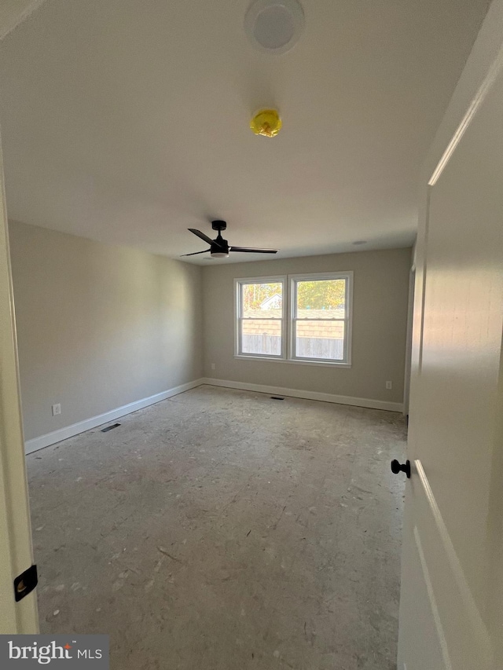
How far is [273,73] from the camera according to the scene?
3.56 ft

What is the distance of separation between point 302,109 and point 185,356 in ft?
15.1

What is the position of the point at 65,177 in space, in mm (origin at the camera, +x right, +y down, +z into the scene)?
(-1309, -1113, 1895)

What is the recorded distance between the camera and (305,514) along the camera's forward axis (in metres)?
2.03

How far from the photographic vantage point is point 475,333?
1.54ft

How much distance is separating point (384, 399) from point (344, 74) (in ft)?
13.6

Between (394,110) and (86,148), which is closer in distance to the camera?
(394,110)

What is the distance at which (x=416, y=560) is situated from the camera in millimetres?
855

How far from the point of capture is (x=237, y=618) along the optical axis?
52.5 inches

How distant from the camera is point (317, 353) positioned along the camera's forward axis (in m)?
4.75

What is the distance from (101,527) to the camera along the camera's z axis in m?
1.91

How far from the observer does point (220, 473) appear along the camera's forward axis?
256 centimetres

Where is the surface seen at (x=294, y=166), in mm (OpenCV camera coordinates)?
(282, -1114, 1772)

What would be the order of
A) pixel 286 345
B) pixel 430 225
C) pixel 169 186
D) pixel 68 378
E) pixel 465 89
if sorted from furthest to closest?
pixel 286 345, pixel 68 378, pixel 169 186, pixel 430 225, pixel 465 89

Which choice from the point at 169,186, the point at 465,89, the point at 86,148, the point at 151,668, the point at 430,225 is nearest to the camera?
the point at 465,89

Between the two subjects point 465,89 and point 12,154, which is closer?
point 465,89

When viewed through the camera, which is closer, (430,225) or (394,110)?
(430,225)

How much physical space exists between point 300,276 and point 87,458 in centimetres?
395

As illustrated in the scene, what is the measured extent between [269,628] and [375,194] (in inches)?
113

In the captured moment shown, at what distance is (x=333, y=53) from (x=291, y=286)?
12.5 ft

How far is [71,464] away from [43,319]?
64.0 inches

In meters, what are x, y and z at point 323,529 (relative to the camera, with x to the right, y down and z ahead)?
(0.51, 1.37, 1.90)

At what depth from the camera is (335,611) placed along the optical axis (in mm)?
1371
